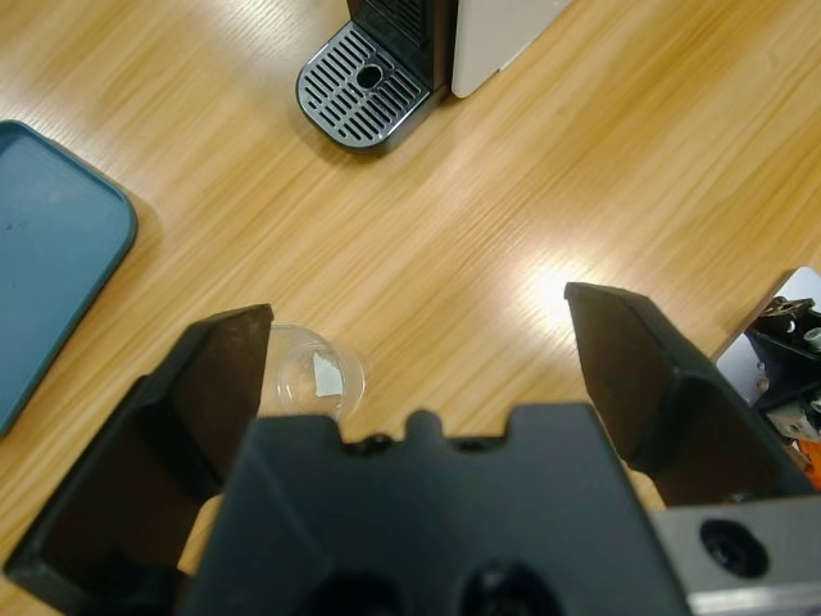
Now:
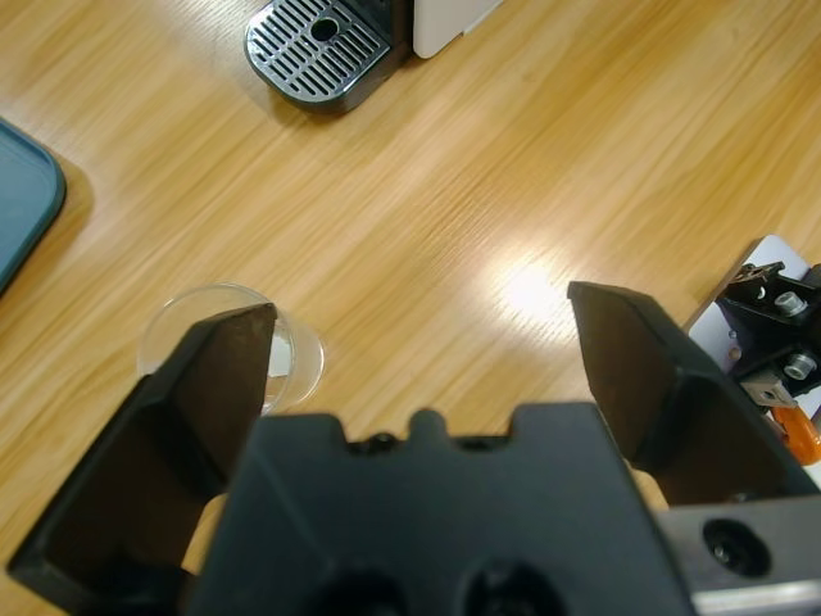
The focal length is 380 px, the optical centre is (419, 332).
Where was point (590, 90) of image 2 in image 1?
[624, 122]
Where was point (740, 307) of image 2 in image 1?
[769, 340]
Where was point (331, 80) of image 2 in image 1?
[375, 125]
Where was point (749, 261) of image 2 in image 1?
[780, 293]
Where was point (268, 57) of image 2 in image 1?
[318, 104]
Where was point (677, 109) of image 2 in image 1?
[713, 139]
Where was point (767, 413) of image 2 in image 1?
[793, 444]
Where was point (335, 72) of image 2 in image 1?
[379, 118]
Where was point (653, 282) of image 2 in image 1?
[684, 311]
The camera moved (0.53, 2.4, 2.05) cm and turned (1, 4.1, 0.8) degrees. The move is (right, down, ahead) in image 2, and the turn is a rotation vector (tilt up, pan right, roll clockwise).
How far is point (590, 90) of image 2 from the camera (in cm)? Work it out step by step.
Match in image 1: (624, 122)
Lens distortion: small
With the camera's turn undone = (624, 122) rotated by (-1, -4.1, -0.8) degrees = (586, 135)
Parallax in y = 135 - 90 = 45 px
Pixels from centre = 135 - 332 = -197 px
Depth = (focal length * move down - pixels from centre * move ahead) / parallax = (380 * 2.4 - (-197) * 2.05) / 45 = (912 - (-403.85)) / 45 = 1315.85 / 45 = 29.2 cm
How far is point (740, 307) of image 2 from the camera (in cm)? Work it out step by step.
Match in image 1: (769, 340)
Lens distortion: small
With the camera's turn undone = (769, 340) rotated by (-1, -4.1, -0.8) degrees = (722, 342)
Parallax in y = 342 - 307 = 35 px
Pixels from centre = 342 - 332 = 10 px
Depth = (focal length * move down - pixels from centre * move ahead) / parallax = (380 * 2.4 - 10 * 2.05) / 35 = (912 - 20.5) / 35 = 891.5 / 35 = 25.5 cm
